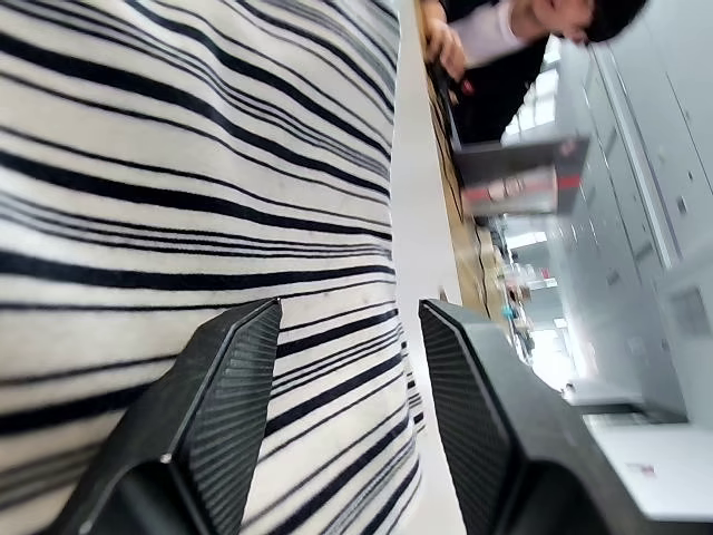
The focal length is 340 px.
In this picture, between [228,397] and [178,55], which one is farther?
[178,55]

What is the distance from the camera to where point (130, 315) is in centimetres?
7.9

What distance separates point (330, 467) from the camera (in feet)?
0.39

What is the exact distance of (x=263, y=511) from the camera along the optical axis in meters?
0.09

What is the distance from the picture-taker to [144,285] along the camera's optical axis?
82mm

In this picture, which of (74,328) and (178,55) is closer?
(74,328)

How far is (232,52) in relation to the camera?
0.12 metres

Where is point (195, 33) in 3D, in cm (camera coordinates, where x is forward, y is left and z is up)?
(10.4, 4.9, 7.8)

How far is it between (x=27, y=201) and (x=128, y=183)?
0.071ft

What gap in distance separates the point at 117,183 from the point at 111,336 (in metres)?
0.04

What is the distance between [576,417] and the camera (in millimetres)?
56

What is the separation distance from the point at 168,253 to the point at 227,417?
4.8 centimetres

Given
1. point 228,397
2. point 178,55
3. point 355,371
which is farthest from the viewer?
point 355,371

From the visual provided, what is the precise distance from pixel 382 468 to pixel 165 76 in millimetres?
158

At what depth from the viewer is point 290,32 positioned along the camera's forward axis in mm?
143

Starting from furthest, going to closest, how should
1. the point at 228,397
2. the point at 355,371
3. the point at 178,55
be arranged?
the point at 355,371, the point at 178,55, the point at 228,397

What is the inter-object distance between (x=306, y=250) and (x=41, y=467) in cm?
9.8

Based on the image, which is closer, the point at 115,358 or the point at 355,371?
the point at 115,358

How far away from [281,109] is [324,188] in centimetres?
3.6

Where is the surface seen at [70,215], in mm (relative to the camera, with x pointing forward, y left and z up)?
(73, 61, 16)

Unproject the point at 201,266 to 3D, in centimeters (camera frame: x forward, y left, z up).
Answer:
(9.6, 4.3, 0.6)

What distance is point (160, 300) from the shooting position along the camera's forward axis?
85mm

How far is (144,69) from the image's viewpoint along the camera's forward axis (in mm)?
90
